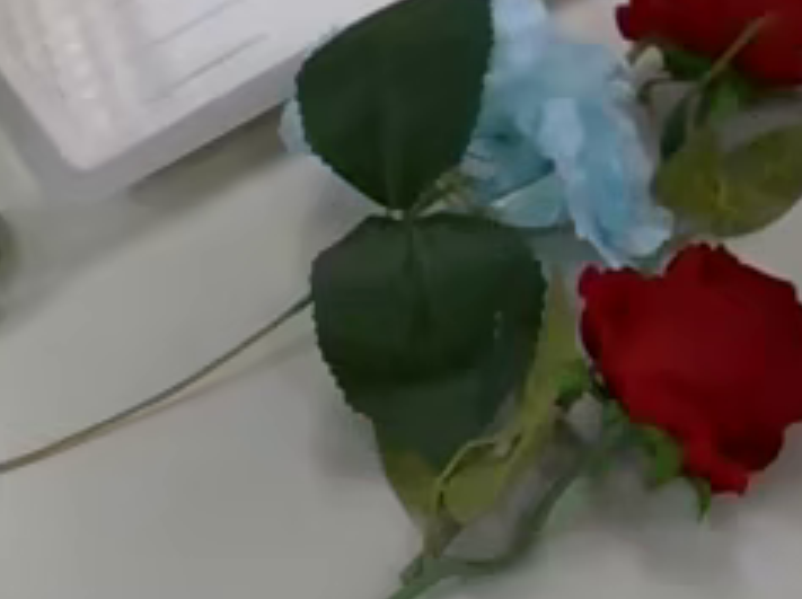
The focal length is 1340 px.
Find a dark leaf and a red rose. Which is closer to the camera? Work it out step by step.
Dark leaf: pixel (397, 103), depth ≈ 46.2 cm
Red rose: pixel (719, 357), depth ≈ 41.5 cm
Comparison: 41.5 < 46.2
Answer: red rose
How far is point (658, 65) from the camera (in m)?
0.578
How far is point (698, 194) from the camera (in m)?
0.510
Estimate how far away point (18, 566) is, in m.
0.554
